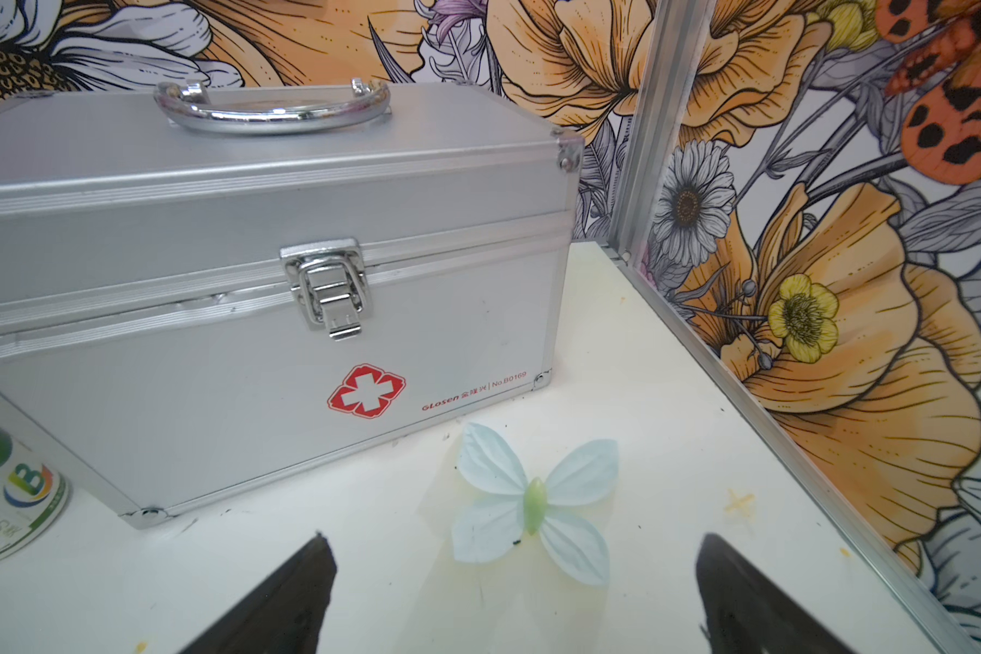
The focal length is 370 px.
| camera range to the metal case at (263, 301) (cm) | 16 |
| L/R of the metal case w.r.t. gripper | left |
